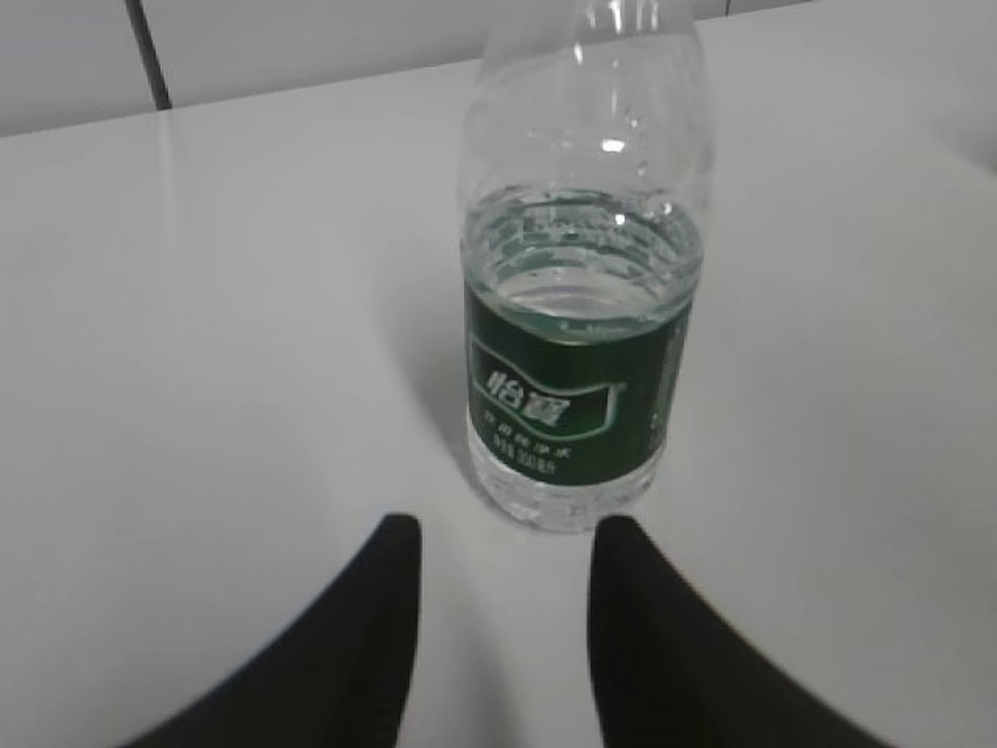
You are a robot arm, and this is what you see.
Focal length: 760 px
The axial distance from the jaws to the bottle is 12.0 in.
Pointing the fingers straight at the bottle calls for a shift of 1.6 in right and 0.8 in up.
